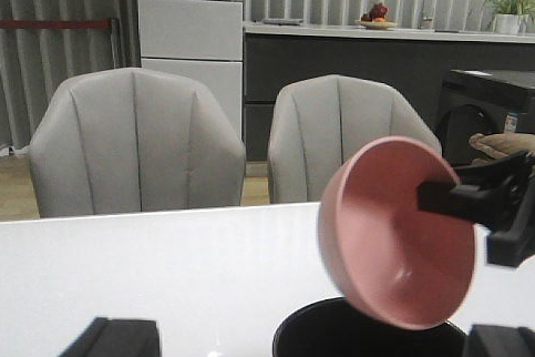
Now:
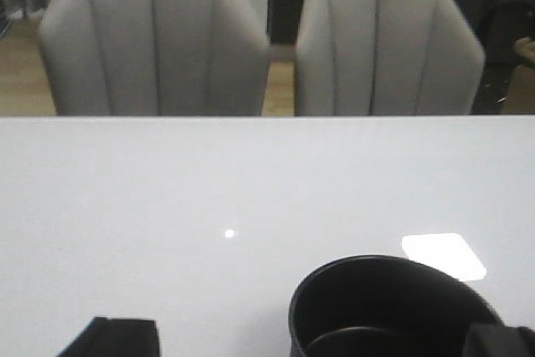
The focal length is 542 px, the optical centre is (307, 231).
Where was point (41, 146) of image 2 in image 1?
[30, 243]
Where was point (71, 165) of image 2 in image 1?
[59, 257]
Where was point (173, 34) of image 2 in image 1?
[154, 147]
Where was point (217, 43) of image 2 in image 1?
[195, 152]
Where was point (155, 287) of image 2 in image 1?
out of view
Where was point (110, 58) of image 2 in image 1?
[95, 171]
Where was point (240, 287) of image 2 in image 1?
[226, 348]
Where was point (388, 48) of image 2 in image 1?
[353, 147]
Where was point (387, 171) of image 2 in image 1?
hidden
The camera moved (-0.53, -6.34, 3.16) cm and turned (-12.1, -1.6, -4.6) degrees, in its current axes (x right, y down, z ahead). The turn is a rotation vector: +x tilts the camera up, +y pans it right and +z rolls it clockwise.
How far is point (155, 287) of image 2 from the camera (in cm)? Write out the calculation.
Match in image 1: out of view, so can't triangulate
Depth by eye ≈ 54.1 cm
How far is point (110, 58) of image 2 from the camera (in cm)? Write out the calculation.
Match in image 1: (95, 171)
Lens distortion: small
Without the rotation = (95, 171) rotated by (12.1, 1.6, 4.6) degrees = (112, 35)
Parallax in y = 35 − 58 = -23 px
Pixels from centre = 35 − 231 = -196 px
Depth = (focal length × move down − pixels from centre × move ahead) / parallax = (542 × (-6.34) − (-196) × 3.16) / (-23) = (-3436.28 − (-619.36)) / (-23) = -2816.92 / (-23) = 122.5 cm
